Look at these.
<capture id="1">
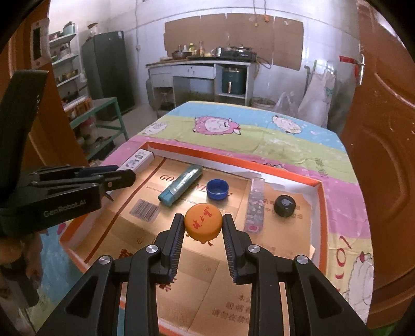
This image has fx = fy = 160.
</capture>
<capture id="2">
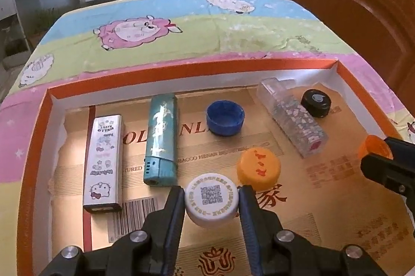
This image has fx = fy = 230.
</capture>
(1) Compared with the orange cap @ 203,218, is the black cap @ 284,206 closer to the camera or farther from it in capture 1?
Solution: farther
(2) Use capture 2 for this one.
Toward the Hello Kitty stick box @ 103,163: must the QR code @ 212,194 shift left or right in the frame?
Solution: left
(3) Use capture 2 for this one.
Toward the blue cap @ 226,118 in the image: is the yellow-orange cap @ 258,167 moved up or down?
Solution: up
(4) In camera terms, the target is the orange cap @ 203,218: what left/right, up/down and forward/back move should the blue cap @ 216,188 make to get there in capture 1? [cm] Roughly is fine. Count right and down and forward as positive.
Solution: [-2, +2, -10]
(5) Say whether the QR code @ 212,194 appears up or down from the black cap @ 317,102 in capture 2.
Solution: down
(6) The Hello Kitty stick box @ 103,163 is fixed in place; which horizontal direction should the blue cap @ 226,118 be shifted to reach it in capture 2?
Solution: left
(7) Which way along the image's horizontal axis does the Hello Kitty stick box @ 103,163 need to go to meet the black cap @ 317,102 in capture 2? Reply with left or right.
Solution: right
